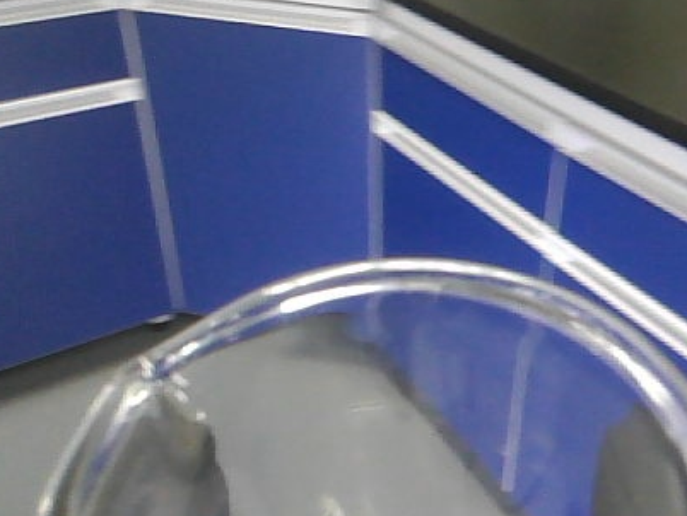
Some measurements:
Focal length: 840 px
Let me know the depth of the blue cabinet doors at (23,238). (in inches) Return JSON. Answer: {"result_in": 55.3}
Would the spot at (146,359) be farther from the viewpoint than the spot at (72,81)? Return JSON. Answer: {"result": false}
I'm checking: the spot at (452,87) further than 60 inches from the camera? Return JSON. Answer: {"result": false}
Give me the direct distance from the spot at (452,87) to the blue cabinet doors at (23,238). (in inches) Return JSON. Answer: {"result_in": 29.5}
